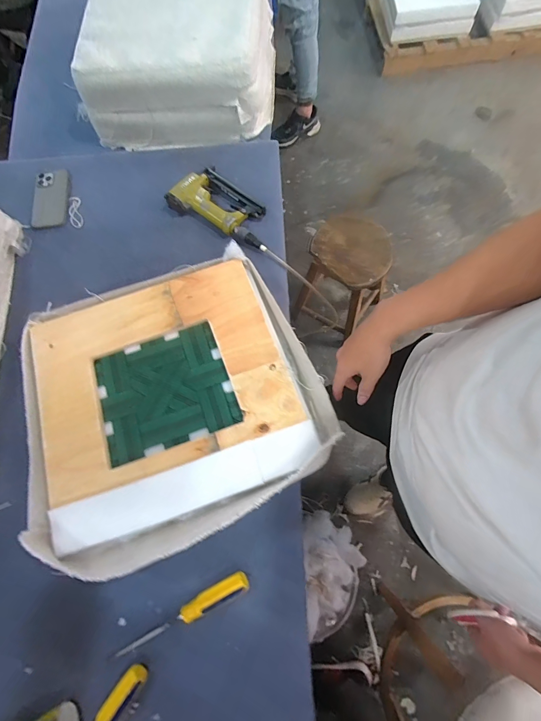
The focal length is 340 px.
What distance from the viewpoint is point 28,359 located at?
64.7 centimetres

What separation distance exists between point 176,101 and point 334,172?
51.12 inches

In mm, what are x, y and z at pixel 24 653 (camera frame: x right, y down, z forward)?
(-412, 491, 571)

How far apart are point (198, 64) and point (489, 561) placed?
102.9 cm

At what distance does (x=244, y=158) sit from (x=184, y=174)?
16.2 cm

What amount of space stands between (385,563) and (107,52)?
1.788m

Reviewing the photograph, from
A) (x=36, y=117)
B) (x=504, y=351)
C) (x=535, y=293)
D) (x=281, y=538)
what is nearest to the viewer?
(x=504, y=351)

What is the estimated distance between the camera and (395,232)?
5.745ft

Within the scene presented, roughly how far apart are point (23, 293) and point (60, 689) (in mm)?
754

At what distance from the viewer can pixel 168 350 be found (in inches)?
25.34

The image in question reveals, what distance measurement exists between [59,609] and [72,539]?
6.64 inches

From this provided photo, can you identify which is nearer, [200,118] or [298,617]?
[298,617]

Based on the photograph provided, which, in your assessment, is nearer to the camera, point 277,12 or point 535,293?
point 535,293

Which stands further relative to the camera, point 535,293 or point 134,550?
point 134,550

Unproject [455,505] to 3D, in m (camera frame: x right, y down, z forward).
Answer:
(0.189, 0.148, 0.348)

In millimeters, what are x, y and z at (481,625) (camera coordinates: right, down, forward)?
(349, 437, 563)

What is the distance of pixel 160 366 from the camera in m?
0.637

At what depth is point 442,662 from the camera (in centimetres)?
74.3

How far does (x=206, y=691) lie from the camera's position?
544 millimetres

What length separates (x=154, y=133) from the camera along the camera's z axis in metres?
0.921

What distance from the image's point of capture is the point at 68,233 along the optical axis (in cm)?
82.5

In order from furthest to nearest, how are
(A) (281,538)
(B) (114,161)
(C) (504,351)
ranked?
1. (B) (114,161)
2. (A) (281,538)
3. (C) (504,351)

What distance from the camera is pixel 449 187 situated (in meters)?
1.826
